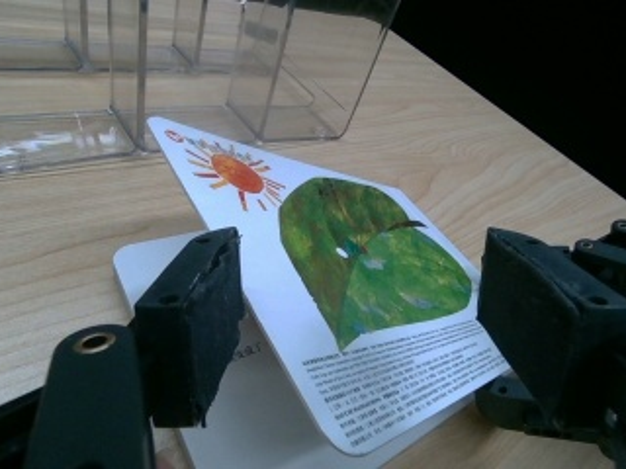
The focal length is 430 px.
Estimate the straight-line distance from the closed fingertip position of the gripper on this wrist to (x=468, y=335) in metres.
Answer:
0.09

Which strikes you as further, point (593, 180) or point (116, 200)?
point (593, 180)

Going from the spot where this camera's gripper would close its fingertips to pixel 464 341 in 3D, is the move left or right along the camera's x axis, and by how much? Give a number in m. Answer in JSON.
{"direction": "right", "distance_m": 0.049}

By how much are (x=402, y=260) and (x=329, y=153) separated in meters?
0.15

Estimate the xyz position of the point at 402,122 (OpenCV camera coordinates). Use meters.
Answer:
(0.084, -0.106, 0.400)

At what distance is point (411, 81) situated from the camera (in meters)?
0.49

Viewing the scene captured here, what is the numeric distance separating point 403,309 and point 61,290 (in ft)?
0.46

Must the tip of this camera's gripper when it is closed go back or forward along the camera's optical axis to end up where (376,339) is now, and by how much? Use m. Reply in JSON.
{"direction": "forward", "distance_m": 0.019}

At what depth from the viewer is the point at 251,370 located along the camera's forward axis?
176 mm

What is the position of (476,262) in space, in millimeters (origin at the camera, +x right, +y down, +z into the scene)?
(108, 19, 278)

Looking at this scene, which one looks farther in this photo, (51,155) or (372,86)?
(372,86)

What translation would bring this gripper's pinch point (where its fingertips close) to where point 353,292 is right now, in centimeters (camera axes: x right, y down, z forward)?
(0.3, 1.4, 4.2)

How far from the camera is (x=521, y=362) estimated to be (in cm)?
8.1

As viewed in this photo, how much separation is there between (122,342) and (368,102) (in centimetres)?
38.3

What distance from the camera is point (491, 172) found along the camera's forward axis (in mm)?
384

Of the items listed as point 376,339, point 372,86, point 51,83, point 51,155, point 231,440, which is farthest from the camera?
point 372,86

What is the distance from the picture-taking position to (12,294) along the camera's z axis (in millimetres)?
169

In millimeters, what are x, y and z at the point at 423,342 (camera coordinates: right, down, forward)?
(39, 38, 149)

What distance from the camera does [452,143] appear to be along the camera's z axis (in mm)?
403

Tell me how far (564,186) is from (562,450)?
297 mm

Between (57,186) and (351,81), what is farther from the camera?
(351,81)

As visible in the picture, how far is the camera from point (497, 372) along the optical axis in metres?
0.16

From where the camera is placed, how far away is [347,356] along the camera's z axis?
0.11m

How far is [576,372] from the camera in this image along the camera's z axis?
2.66 inches

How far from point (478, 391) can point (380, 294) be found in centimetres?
5.7

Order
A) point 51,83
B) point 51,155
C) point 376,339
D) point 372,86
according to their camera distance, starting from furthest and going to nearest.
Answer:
point 372,86
point 51,83
point 51,155
point 376,339

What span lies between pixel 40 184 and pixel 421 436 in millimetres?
215
